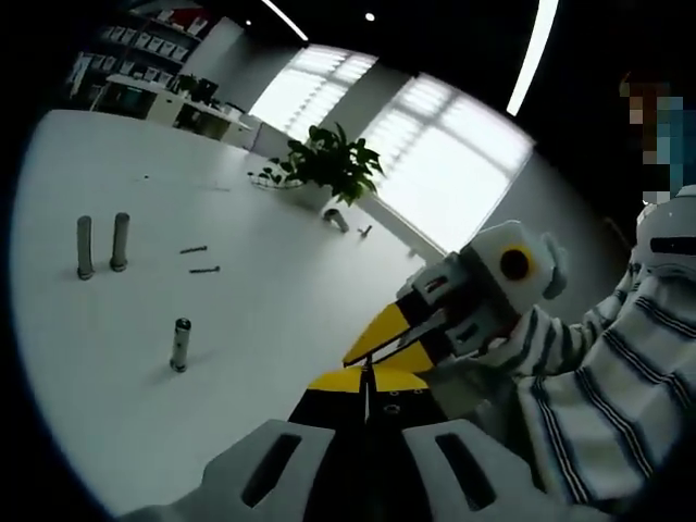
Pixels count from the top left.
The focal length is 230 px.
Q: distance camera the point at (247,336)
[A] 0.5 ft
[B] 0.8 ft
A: [B] 0.8 ft
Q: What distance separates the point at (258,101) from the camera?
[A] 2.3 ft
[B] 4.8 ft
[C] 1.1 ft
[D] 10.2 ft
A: [D] 10.2 ft
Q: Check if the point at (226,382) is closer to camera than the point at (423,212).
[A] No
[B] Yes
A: [B] Yes
